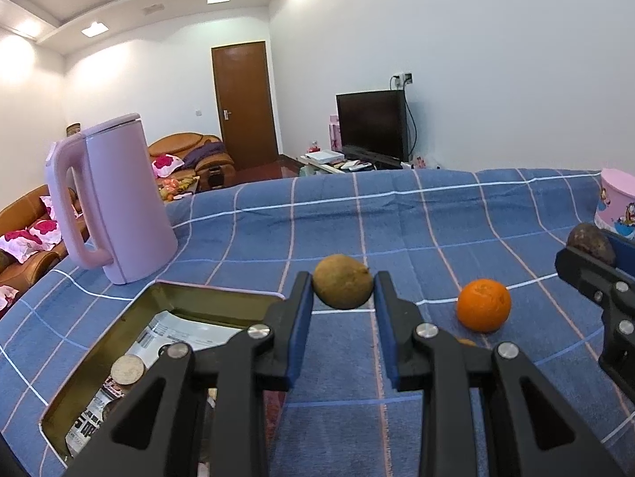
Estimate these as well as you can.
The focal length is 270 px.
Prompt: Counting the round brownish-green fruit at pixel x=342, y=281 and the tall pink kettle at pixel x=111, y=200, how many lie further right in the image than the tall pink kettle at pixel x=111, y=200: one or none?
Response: One.

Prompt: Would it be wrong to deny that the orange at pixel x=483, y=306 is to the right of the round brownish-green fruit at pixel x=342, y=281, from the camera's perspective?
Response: Yes.

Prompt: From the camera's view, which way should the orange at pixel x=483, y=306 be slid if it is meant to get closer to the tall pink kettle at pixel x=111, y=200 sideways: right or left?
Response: Left.

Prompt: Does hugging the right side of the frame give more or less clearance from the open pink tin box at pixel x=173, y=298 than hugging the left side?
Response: More.

